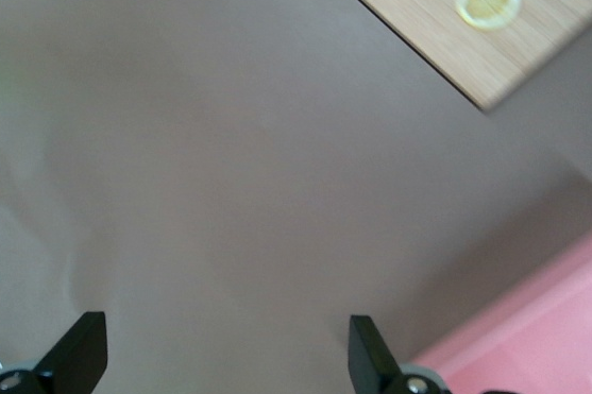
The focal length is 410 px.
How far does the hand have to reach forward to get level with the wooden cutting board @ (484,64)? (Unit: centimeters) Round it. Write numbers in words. Thirty-one centimetres.
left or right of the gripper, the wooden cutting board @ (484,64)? Right.
